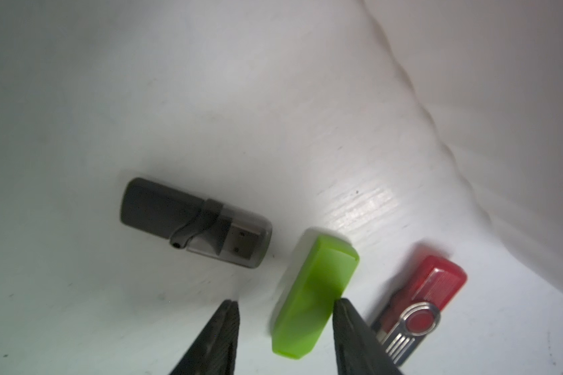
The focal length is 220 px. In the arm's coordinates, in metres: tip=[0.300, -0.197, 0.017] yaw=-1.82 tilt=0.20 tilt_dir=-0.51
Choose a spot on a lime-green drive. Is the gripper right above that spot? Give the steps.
Lime-green drive: at (314, 297)
Spot straight below the gripper: (289, 307)
Error right in the picture ≈ 0.010 m
Error up in the picture ≈ 0.005 m
Picture right, in the arm's axes = (cos(yaw), sin(yaw)) = (cos(-1.82), sin(-1.82)) = (-0.247, -0.969)
Picture up, in the arm's axes = (-sin(yaw), cos(yaw)) = (0.969, -0.247)
Move = error right * picture right + error up * picture up = 0.010 * (-0.247, -0.969) + 0.005 * (0.969, -0.247) = (0.002, -0.011) m
New position = tip + move = (0.300, -0.197) + (0.002, -0.011) = (0.302, -0.208) m
Distance to move = sqrt(0.002^2 + (-0.011)^2) = 0.011 m
Lined up (within 0.02 m)? 0.011 < 0.02, so yes
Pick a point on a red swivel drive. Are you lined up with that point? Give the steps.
Red swivel drive: at (429, 289)
Spot straight below the gripper: (289, 307)
Error right in the picture ≈ 0.060 m
Error up in the picture ≈ 0.007 m
Picture right, in the arm's axes = (cos(yaw), sin(yaw)) = (cos(-1.82), sin(-1.82)) = (-0.247, -0.969)
Picture up, in the arm's axes = (-sin(yaw), cos(yaw)) = (0.969, -0.247)
Move = error right * picture right + error up * picture up = 0.060 * (-0.247, -0.969) + 0.007 * (0.969, -0.247) = (-0.008, -0.060) m
New position = tip + move = (0.300, -0.197) + (-0.008, -0.060) = (0.292, -0.257) m
Distance to move = sqrt((-0.008)^2 + (-0.060)^2) = 0.061 m
Lined up (within 0.02 m)? 0.061 >= 0.02, so no
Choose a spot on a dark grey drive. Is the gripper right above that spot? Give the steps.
Dark grey drive: at (193, 222)
Spot straight below the gripper: (289, 307)
Error right in the picture ≈ -0.035 m
Error up in the picture ≈ 0.040 m
Picture right, in the arm's axes = (cos(yaw), sin(yaw)) = (cos(-1.82), sin(-1.82)) = (-0.247, -0.969)
Picture up, in the arm's axes = (-sin(yaw), cos(yaw)) = (0.969, -0.247)
Move = error right * picture right + error up * picture up = -0.035 * (-0.247, -0.969) + 0.040 * (0.969, -0.247) = (0.047, 0.024) m
New position = tip + move = (0.300, -0.197) + (0.047, 0.024) = (0.347, -0.173) m
Distance to move = sqrt(0.047^2 + 0.024^2) = 0.053 m
Lined up (within 0.02 m)? 0.053 >= 0.02, so no
